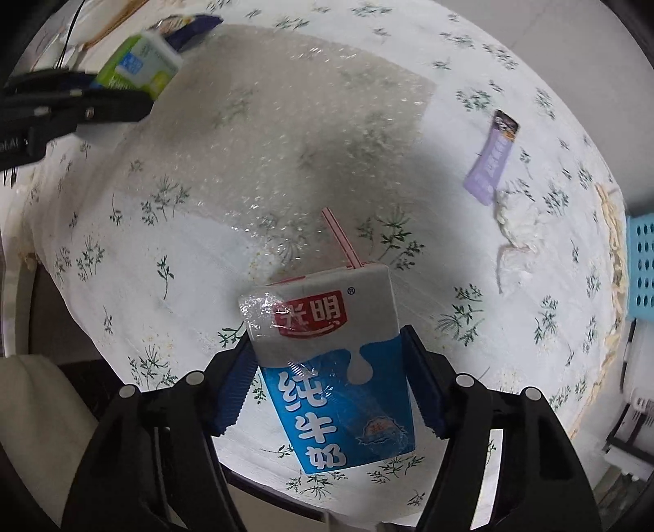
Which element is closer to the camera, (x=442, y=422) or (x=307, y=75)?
(x=442, y=422)

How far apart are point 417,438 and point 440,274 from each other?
0.128 meters

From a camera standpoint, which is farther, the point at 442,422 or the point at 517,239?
the point at 517,239

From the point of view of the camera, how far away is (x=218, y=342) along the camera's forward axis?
149 mm

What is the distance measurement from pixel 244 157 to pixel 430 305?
0.525 ft

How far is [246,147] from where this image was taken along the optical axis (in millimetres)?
154

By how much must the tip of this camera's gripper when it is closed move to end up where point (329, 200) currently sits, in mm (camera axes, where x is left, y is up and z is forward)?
(3, 78, 26)

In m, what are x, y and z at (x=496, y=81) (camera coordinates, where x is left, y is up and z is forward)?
(-0.172, 0.195, 0.167)

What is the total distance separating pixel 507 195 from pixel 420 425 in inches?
7.07

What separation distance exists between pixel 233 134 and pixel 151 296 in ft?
0.431

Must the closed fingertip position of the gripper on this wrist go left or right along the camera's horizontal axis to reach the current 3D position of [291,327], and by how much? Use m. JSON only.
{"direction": "left", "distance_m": 0.018}

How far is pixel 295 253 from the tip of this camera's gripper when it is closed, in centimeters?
5.6

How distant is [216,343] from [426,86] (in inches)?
10.07

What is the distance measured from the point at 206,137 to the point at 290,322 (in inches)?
5.94

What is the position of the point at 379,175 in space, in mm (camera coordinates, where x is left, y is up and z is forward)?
(-31, 60, 157)

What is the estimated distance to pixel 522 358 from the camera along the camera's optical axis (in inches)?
6.31

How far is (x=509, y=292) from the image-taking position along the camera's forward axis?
0.527 feet

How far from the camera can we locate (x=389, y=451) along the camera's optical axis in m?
0.104

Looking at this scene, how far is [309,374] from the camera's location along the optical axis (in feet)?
0.334

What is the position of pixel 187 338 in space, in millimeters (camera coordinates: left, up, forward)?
(100, -49, 148)

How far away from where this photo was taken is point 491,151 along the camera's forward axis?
0.525 ft

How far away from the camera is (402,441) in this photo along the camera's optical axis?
0.104 m

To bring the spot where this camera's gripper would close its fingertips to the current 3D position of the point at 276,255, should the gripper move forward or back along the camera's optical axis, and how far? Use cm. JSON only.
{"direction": "forward", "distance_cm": 2.3}

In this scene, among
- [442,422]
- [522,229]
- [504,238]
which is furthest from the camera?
[504,238]

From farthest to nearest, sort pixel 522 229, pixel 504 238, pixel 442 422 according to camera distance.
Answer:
pixel 504 238
pixel 522 229
pixel 442 422

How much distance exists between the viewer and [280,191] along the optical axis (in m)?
0.154
